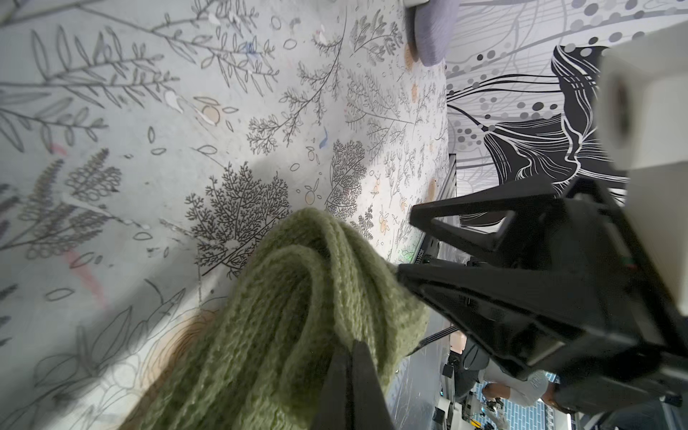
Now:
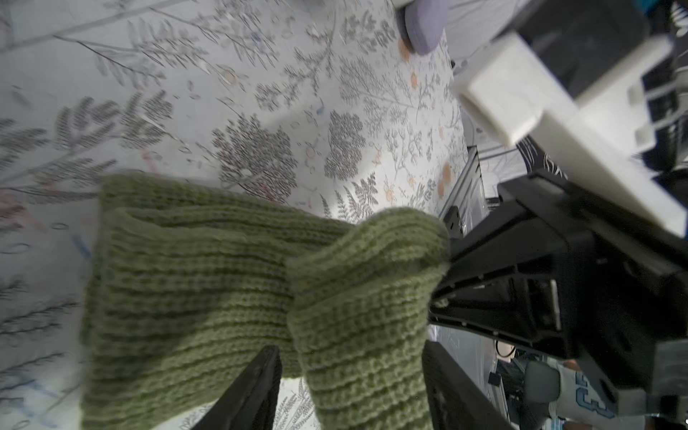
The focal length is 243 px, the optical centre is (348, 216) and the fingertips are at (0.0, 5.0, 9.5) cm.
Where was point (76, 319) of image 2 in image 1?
out of view
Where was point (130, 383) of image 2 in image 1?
out of view
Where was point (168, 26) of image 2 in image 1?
[111, 38]
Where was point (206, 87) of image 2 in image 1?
[177, 134]
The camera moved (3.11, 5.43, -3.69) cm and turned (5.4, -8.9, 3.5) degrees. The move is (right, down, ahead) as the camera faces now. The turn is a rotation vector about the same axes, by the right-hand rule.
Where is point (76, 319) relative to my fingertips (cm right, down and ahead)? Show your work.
Match in image 1: out of view, so can't triangulate
Estimated depth ≈ 10.5 cm
Right of the camera ≈ -11.8 cm
Down from the camera ≈ 4.2 cm
From the fingertips = (right, down, depth) - fingertips = (-11.8, 4.2, 10.5) - (0.0, 5.0, 9.5) = (-11.8, -0.8, 1.0) cm
Is that point where the fingertips would close? no
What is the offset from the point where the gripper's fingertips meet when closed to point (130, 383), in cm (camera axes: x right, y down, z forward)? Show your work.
Match in image 1: out of view, so can't triangulate
Estimated depth ≈ 9.9 cm
Right of the camera ≈ -8.9 cm
Down from the camera ≈ 6.4 cm
From the fingertips = (right, down, depth) - fingertips = (-8.9, 6.4, 9.9) - (0.0, 5.0, 9.5) = (-8.9, 1.4, 0.4) cm
Is that point where the fingertips would close? no
